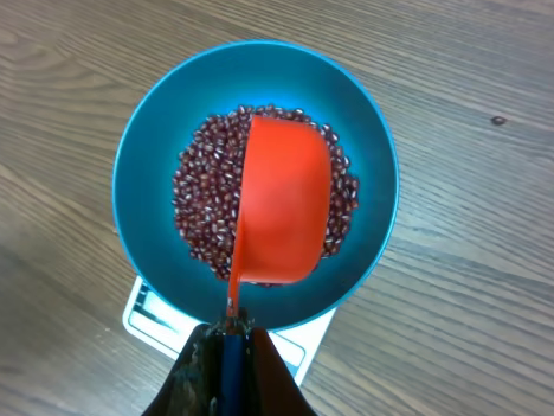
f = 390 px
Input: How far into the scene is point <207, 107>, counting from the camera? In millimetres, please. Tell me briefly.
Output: From the lens, point <207, 107> is about 269 mm away.
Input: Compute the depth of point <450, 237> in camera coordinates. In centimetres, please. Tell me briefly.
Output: From where the picture was taken, point <450, 237> is about 29.8 cm away.
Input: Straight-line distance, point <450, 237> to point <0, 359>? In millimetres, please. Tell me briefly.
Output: The segment joining point <450, 237> and point <0, 359> has a length of 414 mm.
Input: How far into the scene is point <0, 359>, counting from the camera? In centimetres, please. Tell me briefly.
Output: In this image, the depth of point <0, 359> is roughly 34.2 cm.
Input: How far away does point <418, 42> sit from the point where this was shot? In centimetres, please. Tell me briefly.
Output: Point <418, 42> appears at a camera distance of 31.1 cm.
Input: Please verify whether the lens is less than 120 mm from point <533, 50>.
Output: No.
